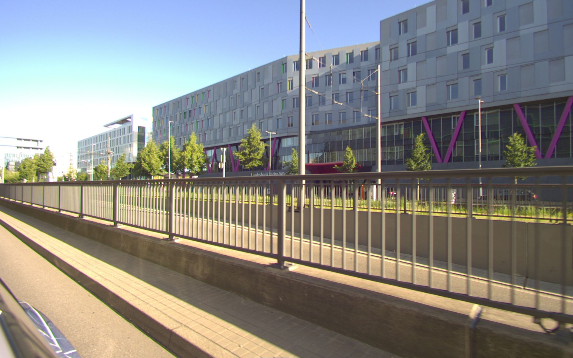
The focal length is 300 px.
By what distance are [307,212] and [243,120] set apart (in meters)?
60.3

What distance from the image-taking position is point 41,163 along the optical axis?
1747 inches

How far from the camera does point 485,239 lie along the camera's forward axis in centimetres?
845

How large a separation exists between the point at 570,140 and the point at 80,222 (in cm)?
4668

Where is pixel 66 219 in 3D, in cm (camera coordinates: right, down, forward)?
(-608, 115, 842)

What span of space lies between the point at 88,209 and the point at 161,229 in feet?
20.5

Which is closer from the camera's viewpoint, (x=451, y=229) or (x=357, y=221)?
(x=451, y=229)

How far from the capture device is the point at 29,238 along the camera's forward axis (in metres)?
7.47

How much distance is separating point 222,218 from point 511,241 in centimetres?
1273

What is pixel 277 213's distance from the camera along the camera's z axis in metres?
13.8

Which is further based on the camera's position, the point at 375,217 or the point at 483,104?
the point at 483,104

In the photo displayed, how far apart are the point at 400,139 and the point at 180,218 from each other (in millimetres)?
39017

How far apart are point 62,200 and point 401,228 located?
36.1ft

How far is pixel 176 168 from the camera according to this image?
6460cm

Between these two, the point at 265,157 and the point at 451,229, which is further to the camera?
the point at 265,157

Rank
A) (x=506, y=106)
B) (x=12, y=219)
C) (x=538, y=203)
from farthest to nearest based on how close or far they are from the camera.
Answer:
(x=506, y=106), (x=538, y=203), (x=12, y=219)

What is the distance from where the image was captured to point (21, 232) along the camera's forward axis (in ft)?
27.9

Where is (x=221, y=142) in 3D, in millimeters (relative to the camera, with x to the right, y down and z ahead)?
(-15337, -8710, 75719)

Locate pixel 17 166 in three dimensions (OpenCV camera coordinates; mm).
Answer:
(-51440, -2127, 57845)

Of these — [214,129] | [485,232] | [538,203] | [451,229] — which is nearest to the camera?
[485,232]

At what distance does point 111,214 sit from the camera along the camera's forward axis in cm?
653

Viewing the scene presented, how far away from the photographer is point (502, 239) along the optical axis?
818 cm

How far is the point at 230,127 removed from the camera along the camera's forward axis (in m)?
73.5
